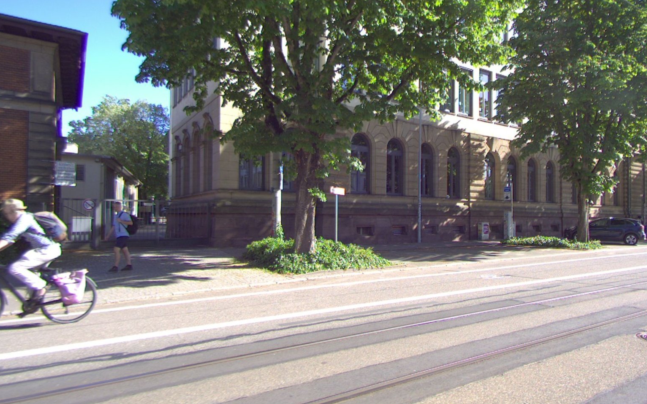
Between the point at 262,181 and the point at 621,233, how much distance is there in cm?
2087

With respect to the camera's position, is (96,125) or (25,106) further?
(96,125)

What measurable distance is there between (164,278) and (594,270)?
11.5 meters

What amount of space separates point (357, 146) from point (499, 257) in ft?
29.1

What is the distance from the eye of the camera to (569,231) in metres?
24.7

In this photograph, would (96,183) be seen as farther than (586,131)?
Yes

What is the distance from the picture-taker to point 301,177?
12308 millimetres

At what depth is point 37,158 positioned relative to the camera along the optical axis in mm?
14807

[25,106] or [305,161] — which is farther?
[25,106]

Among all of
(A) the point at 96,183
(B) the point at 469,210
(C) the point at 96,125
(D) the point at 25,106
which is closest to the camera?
(D) the point at 25,106

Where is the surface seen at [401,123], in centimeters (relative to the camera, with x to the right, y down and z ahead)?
(420, -403, 2197)

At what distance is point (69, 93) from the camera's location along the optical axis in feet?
71.7

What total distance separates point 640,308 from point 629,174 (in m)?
35.9

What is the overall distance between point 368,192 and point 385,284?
11.6 meters

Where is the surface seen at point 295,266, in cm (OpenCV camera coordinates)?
(-74, 172, 1152)

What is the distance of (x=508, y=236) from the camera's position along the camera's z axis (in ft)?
71.7

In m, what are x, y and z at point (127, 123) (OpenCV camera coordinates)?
(-26.49, -10.31, 59.22)

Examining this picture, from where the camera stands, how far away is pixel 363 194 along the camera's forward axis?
20.6m

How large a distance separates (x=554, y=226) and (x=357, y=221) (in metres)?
17.6

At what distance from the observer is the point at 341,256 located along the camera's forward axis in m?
12.5

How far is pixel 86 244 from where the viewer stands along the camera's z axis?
21.6 ft

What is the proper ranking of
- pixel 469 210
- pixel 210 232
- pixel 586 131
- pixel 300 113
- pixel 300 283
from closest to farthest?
pixel 300 283 < pixel 300 113 < pixel 210 232 < pixel 586 131 < pixel 469 210

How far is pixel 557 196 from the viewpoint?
2928cm
